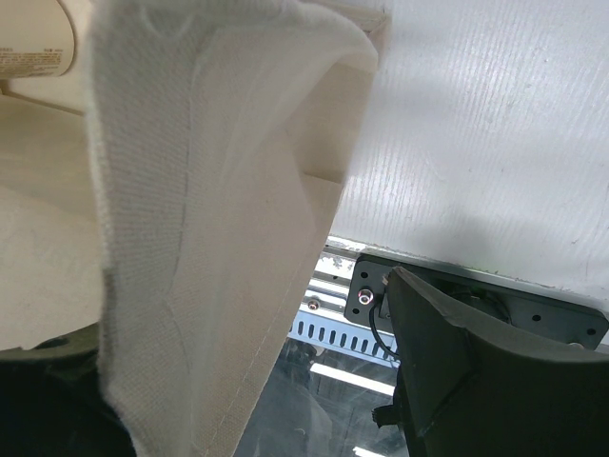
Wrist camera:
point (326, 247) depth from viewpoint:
33.0 centimetres
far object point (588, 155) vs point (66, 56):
point (66, 56)
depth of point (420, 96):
25.5 centimetres
